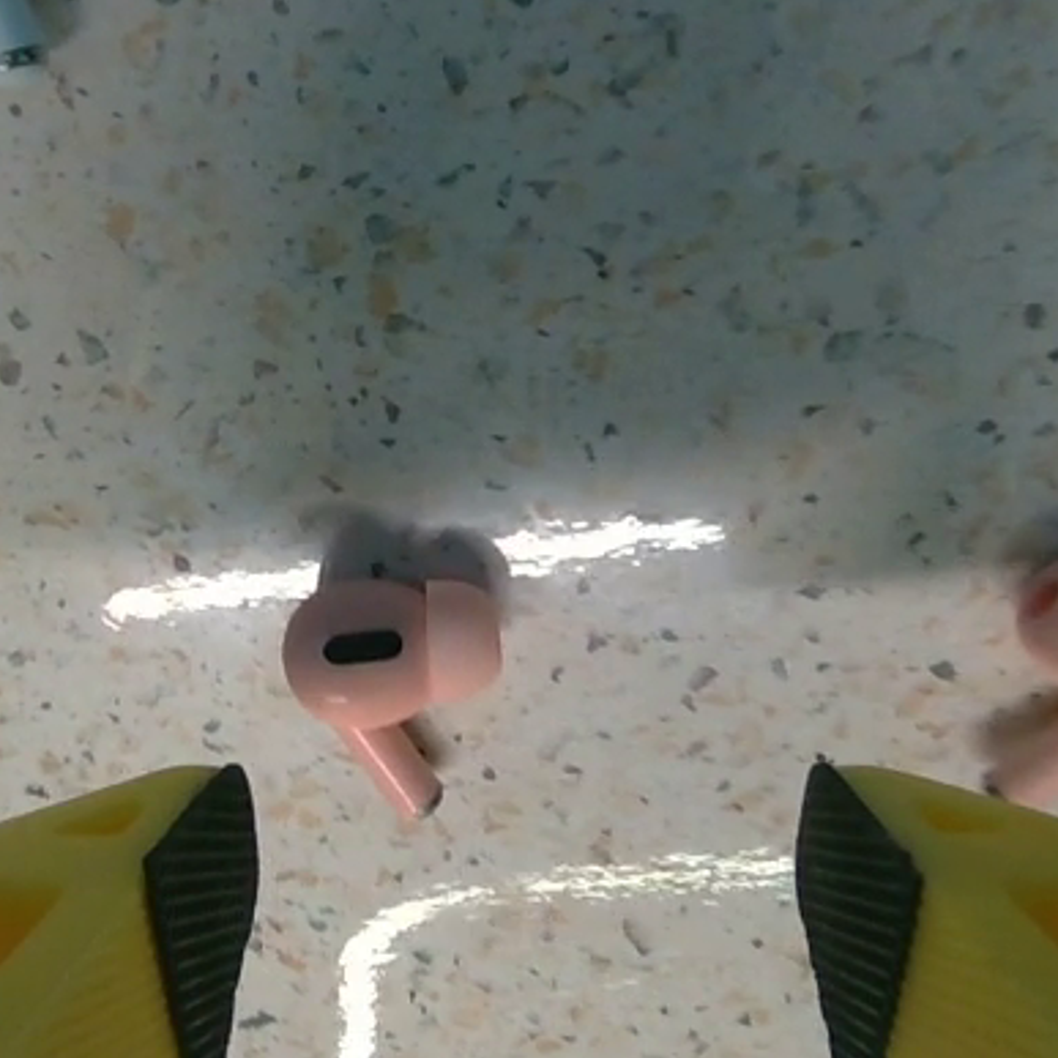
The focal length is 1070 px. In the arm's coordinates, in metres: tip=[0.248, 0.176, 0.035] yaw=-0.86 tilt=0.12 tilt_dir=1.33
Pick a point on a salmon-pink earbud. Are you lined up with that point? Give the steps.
Salmon-pink earbud: pixel (375, 652)
Where the gripper would land: (541, 653)
Gap right in the picture ~ -0.016 m
Gap up in the picture ~ 0.007 m
Picture right, in the arm's axes = (cos(yaw), sin(yaw)) = (cos(-0.86), sin(-0.86)) = (0.652, -0.758)
Picture up, in the arm's axes = (-sin(yaw), cos(yaw)) = (0.758, 0.652)
Move = gap right * picture right + gap up * picture up = -0.016 * (0.652, -0.758) + 0.007 * (0.758, 0.652) = (-0.005, 0.017) m
New position = tip + move = (0.248, 0.176) + (-0.005, 0.017) = (0.243, 0.193) m
Length of the move = sqrt((-0.005)**2 + 0.017**2) = 0.018 m
Lined up (within 0.02 m)? 0.018 < 0.02, so yes
